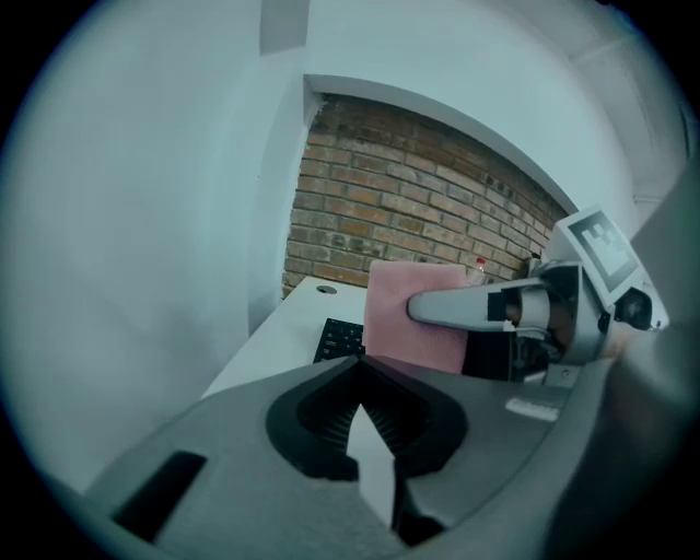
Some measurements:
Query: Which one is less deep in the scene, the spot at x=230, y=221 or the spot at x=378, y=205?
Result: the spot at x=230, y=221
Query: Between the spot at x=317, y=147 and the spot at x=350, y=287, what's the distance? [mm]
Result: 524 mm
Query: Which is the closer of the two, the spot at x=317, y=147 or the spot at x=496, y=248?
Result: the spot at x=317, y=147
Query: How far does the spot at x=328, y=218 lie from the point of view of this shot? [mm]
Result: 555 mm
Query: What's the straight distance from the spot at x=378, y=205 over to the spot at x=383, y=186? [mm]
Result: 69 mm
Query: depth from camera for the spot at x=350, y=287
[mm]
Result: 602 mm
